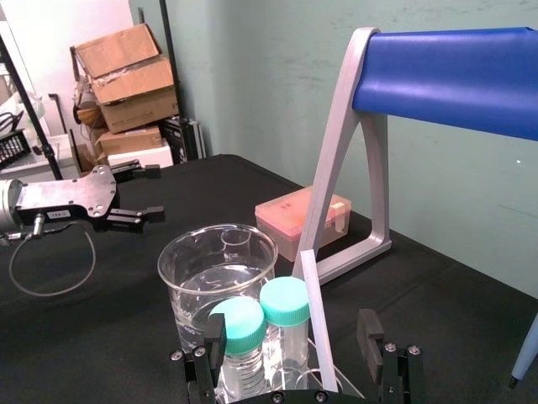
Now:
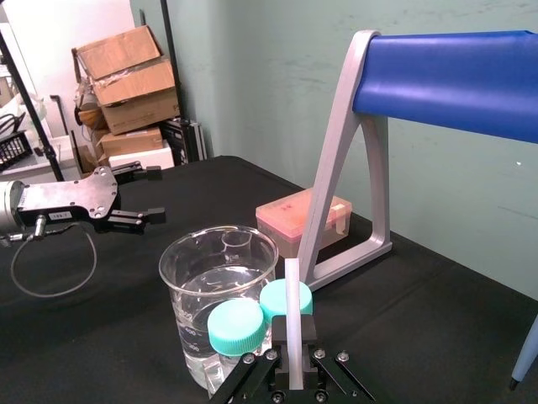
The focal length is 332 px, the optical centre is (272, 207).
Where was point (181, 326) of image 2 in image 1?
[181, 325]
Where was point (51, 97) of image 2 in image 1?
[50, 95]
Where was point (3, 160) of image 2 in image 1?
[2, 159]
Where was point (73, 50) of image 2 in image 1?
[71, 48]
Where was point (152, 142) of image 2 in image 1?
[151, 141]
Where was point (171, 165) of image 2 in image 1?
[170, 163]
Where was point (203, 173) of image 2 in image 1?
[201, 172]
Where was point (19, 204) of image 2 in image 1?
[18, 203]
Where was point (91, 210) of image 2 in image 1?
[89, 209]
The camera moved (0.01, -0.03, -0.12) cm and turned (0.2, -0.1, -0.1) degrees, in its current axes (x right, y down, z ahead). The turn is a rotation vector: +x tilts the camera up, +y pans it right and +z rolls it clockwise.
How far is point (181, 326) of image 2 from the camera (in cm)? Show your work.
Match in image 1: (181, 325)
Lens distortion: small
Without the rotation = (181, 325) rotated by (-0.2, 0.1, 0.1) degrees = (181, 326)
Shift in x = 181 - 181 = 0 px, too small to triangulate
Depth by eye: about 26.4 cm
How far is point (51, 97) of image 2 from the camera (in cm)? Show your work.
Match in image 1: (50, 95)
Lens distortion: small
Without the rotation = (50, 95) rotated by (-0.2, 0.1, 0.1) degrees = (51, 96)
Shift in y = 96 - 97 = -1 px, too small to triangulate
Depth by eye: about 226.3 cm
